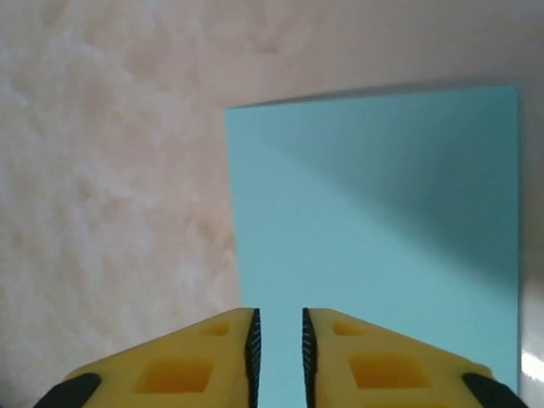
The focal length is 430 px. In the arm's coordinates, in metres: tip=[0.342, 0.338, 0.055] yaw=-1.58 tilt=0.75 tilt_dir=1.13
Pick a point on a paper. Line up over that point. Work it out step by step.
Paper: pixel (378, 217)
Spot straight below the gripper: (374, 268)
Gap right in the image ≈ 0.001 m
Gap up in the image ≈ 0.016 m
Image right, in the arm's axes = (cos(yaw), sin(yaw)) = (cos(-1.58), sin(-1.58)) = (-0.009, -1.000)
Image up, in the arm's axes = (-sin(yaw), cos(yaw)) = (1.000, -0.009)
Move = gap right × image right + gap up × image up = 0.001 × (-0.009, -1.000) + 0.016 × (1.000, -0.009) = (0.016, -0.001) m
Goal = tip + move = (0.342, 0.338) + (0.016, -0.001) = (0.358, 0.337) m
Length of the move = √(0.016² + (-0.001)²) = 0.016 m
Lined up to begin with (within 0.02 m)? 0.016 < 0.02, so yes
